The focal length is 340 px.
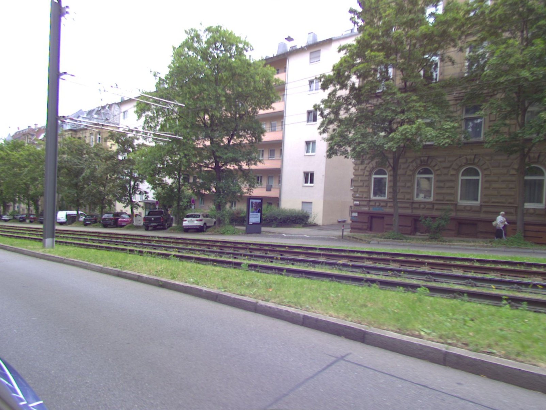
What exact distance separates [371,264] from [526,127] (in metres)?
11.7

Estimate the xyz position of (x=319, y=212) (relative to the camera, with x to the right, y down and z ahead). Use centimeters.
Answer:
(419, 63, 3028)

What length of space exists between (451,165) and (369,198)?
18.7ft

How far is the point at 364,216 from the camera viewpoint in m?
24.1

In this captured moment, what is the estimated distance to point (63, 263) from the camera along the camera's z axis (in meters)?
9.72

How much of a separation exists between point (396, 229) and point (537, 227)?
8.33m

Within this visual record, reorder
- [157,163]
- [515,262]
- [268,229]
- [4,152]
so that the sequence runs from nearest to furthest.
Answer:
[515,262] < [157,163] < [268,229] < [4,152]

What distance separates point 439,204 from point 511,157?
14.7ft

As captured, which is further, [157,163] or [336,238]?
[157,163]

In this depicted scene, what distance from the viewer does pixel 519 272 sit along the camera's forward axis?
7.52 metres

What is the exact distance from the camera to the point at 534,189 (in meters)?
18.2

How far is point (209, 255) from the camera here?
444 inches

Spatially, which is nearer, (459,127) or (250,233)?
(459,127)

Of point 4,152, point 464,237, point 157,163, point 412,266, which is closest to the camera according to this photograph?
point 412,266

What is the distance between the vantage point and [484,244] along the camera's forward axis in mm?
16018

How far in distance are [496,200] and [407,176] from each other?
5.24 metres

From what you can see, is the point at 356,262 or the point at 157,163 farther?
the point at 157,163

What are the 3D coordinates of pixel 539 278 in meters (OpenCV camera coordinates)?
(5.73, 1.54, 7.24)

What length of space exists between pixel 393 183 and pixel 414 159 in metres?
2.02

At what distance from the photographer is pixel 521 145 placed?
1493cm

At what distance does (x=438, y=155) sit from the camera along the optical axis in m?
21.0

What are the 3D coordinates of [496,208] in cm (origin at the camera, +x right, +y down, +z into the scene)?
(1256, 18, 1898)

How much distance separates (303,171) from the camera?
103ft
